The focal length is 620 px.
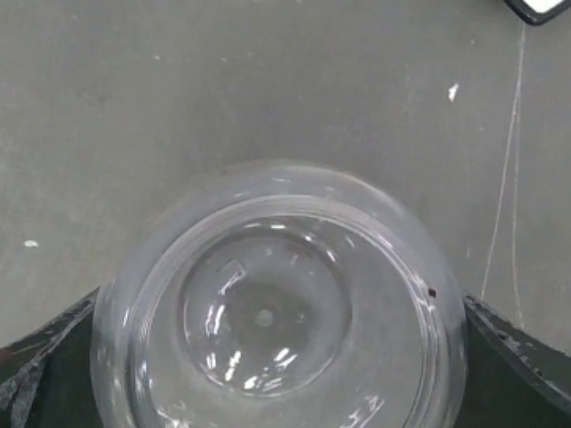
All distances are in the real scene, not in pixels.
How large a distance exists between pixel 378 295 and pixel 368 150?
10.9cm

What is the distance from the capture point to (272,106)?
22.0 centimetres

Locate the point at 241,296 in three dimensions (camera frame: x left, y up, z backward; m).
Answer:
(0.009, -0.016, -0.123)

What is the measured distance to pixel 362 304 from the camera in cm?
12.4

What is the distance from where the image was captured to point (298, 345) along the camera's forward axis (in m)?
0.125

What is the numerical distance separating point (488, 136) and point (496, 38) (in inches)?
1.42

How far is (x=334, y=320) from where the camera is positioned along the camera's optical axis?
0.125 m

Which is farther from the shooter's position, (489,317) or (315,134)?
(315,134)

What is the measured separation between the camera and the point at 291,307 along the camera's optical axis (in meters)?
0.125

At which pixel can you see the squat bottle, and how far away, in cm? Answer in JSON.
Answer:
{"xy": [277, 357], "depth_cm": 12.4}

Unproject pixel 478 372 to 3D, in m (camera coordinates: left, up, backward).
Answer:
(-0.036, -0.029, -0.113)

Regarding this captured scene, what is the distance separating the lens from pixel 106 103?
0.217 meters

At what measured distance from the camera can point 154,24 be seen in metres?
0.217

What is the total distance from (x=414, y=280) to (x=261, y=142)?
11.2 centimetres

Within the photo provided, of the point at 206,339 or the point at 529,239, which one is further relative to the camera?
the point at 529,239

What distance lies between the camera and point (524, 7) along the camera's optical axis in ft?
0.649

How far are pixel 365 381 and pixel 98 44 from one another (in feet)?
0.507
